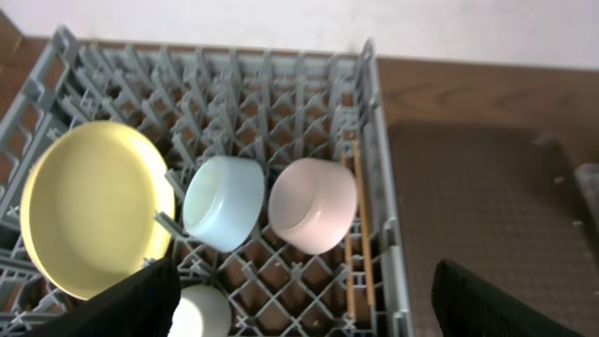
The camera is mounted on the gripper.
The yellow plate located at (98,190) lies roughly 12.4 inches from the fingertips.
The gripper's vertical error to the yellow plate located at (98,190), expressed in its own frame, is 3.6 inches down.
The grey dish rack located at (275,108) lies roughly 17.5 inches from the fingertips.
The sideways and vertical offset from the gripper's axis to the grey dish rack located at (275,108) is 1.8 inches to the left and 2.5 inches down.
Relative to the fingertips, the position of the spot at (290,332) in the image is lower.
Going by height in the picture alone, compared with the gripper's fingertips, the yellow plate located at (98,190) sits higher.
